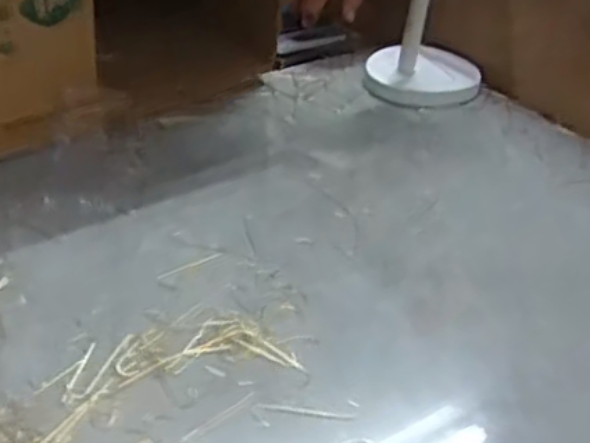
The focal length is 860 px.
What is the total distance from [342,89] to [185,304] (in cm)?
40.3

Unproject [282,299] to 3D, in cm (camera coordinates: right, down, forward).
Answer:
(-0.9, 5.4, 60.6)

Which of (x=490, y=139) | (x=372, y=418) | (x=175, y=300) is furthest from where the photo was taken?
(x=490, y=139)

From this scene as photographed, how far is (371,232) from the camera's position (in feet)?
2.25

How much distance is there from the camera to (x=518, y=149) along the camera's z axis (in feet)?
2.71

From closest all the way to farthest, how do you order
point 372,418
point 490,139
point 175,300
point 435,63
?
point 372,418 < point 175,300 < point 490,139 < point 435,63

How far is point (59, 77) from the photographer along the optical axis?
77.2 cm

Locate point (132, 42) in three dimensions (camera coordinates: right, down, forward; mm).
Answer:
(-173, -191, 904)

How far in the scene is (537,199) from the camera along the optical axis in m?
0.75

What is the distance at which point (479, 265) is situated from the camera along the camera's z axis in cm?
64.9

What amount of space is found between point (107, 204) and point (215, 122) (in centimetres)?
16.9

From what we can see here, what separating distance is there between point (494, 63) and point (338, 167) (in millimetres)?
353

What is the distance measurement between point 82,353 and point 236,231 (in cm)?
17.5

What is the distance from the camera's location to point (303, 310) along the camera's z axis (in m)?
0.60

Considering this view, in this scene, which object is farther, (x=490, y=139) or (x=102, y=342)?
(x=490, y=139)

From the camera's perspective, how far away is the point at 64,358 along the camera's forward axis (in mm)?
531

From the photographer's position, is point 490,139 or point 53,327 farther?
point 490,139

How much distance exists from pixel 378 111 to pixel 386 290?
307 millimetres

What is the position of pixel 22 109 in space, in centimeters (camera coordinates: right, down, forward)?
(-24.5, -10.1, 76.6)

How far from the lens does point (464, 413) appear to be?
20.79 inches

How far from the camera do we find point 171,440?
486 millimetres

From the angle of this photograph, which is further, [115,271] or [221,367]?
[115,271]

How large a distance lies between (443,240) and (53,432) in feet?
1.09
